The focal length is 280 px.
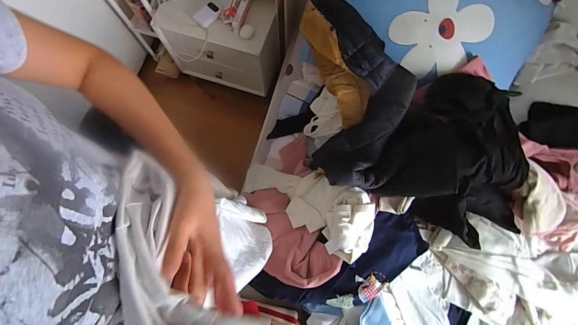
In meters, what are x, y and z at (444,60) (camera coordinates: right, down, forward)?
(0.408, -0.268, 0.741)

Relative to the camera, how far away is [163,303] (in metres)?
0.268

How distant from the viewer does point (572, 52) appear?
87.4cm

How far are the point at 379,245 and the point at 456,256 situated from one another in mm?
218

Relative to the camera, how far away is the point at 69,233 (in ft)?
0.667

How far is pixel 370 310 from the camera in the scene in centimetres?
68.3

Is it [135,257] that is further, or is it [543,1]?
[543,1]

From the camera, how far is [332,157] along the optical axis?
0.801 metres

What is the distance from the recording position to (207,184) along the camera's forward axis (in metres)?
0.329

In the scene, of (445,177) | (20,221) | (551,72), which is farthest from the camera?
(551,72)

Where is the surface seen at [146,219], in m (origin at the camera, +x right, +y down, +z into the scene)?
(-0.148, 0.059, 0.292)

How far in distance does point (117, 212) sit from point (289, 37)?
1170 mm

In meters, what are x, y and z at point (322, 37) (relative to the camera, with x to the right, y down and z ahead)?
(0.084, -0.313, 0.702)

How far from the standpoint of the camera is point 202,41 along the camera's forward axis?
1.057 metres

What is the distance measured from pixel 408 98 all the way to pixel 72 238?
2.375 feet

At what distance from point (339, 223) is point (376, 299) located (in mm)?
212

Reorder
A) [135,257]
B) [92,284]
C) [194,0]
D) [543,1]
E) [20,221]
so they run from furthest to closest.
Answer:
[194,0] → [543,1] → [135,257] → [92,284] → [20,221]

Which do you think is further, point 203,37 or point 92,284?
point 203,37

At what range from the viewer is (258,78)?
4.016ft

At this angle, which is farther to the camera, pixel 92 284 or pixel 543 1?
pixel 543 1

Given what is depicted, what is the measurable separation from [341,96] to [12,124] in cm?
70.9

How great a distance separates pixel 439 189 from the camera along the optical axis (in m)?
0.694

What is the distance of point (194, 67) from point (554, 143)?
4.460ft
